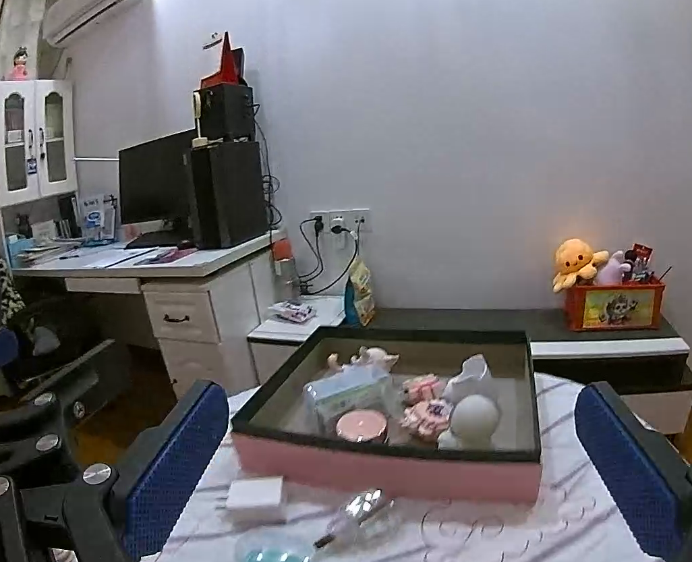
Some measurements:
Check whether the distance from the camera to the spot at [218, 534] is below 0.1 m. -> No.
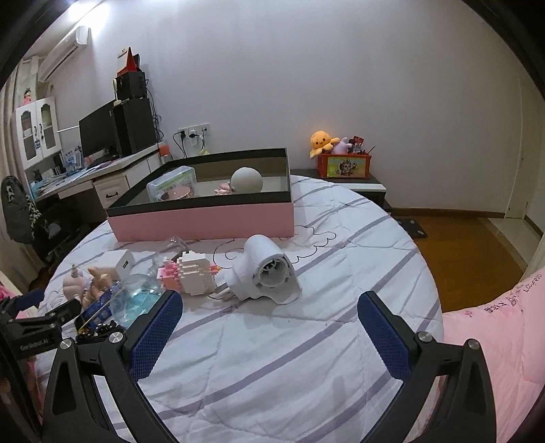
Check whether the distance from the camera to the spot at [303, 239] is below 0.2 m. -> No.
